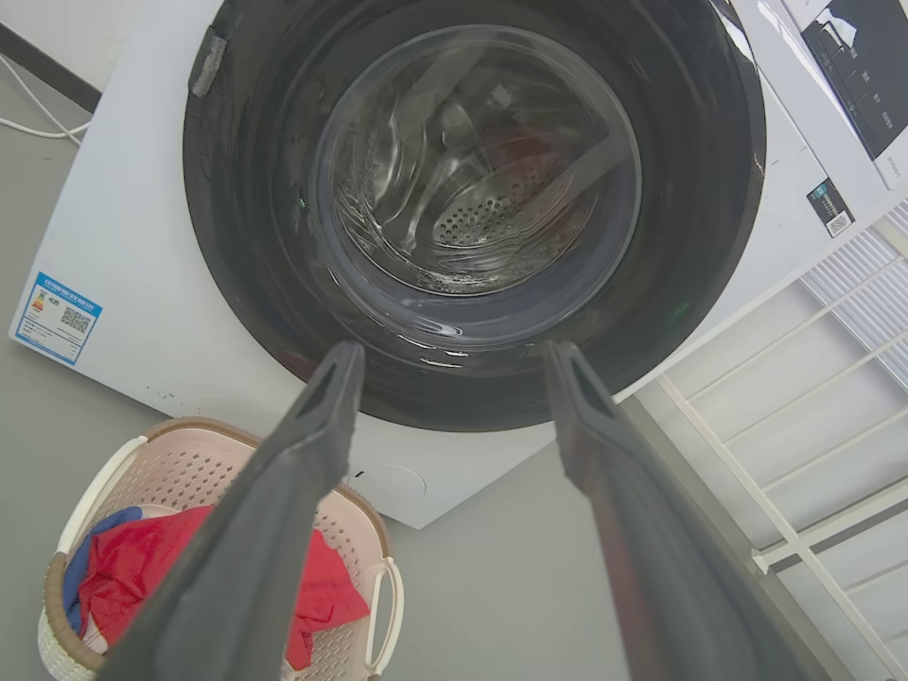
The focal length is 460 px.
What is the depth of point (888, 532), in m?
1.60
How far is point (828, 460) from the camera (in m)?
1.73
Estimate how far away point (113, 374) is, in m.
0.54
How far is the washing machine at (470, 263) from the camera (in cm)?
47.7
